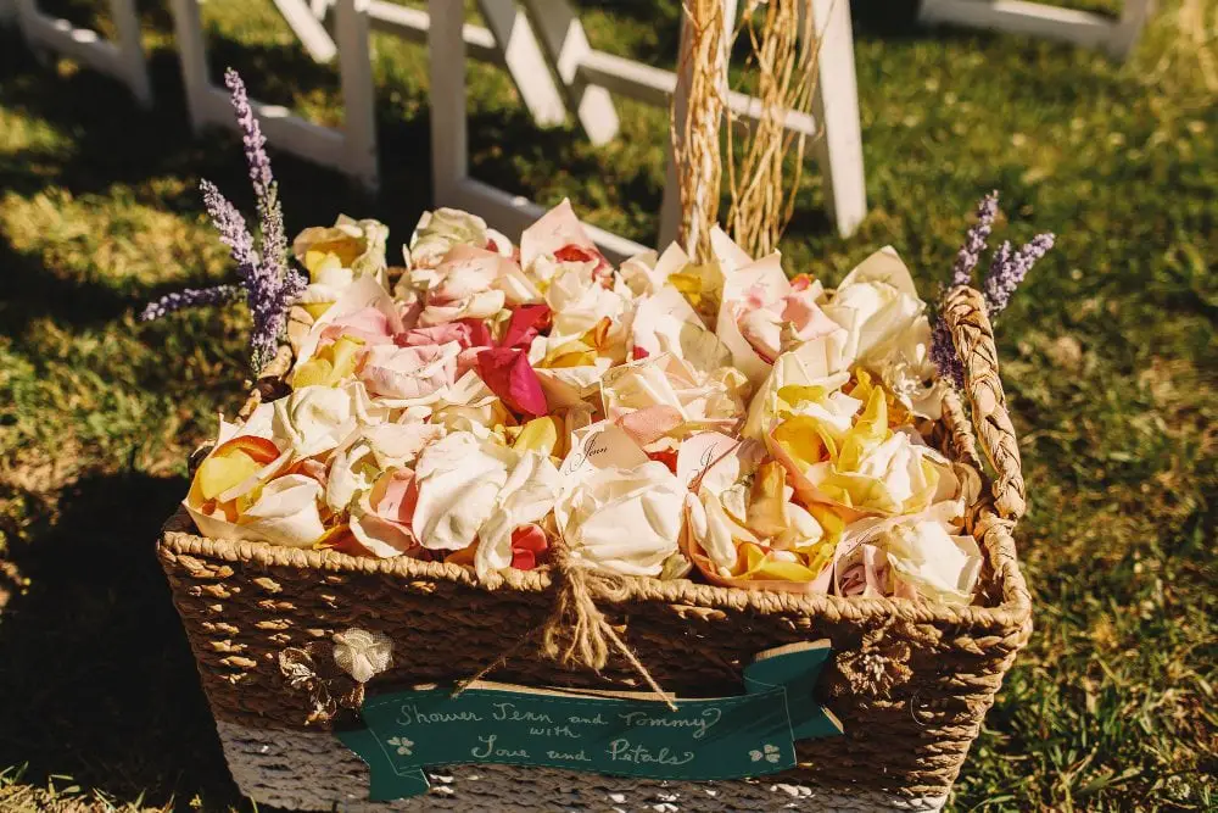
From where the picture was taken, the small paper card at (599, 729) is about 706 millimetres away.
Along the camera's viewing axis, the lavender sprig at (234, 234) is 758 millimetres out.
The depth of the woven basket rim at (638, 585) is 651 millimetres.
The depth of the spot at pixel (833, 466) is 703 millimetres.
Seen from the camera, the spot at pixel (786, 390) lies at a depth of 729 millimetres.
